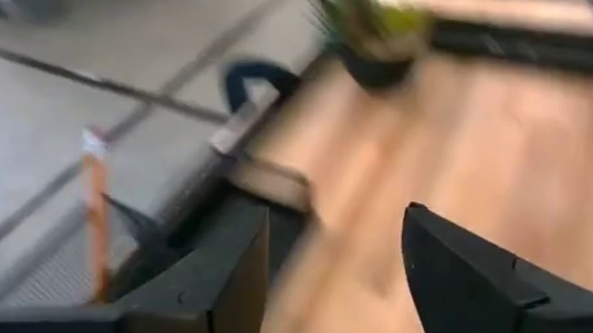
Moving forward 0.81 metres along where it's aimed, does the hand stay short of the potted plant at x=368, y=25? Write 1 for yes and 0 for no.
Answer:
0
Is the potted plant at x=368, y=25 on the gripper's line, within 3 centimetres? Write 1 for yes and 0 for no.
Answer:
0
